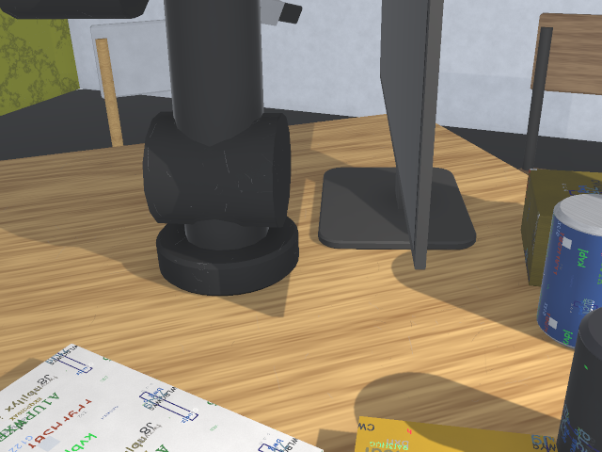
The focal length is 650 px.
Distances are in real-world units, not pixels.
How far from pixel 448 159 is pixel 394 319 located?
16.31 inches

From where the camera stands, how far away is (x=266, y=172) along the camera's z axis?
566 mm

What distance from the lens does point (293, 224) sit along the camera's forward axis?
2.180 ft

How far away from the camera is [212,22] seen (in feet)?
1.77

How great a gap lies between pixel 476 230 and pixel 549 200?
0.12 metres

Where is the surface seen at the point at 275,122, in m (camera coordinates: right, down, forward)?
(-0.023, -0.093, 0.583)

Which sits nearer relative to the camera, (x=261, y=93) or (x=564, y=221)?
(x=564, y=221)

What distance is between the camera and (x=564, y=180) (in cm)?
65.2

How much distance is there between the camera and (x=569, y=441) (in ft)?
1.26

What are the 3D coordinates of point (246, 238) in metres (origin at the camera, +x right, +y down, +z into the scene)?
(-0.052, 0.012, 0.621)

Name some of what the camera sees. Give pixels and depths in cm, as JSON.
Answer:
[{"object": "monitor", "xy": [373, 192], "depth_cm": 79.6}]

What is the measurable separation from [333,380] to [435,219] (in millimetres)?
288

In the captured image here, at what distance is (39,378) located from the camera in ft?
1.52

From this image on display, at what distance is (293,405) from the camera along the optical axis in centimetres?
47.3

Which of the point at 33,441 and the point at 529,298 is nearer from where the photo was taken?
the point at 33,441

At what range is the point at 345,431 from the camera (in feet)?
1.47

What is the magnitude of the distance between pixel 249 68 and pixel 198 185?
11.3cm

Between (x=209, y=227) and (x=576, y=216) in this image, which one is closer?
(x=576, y=216)
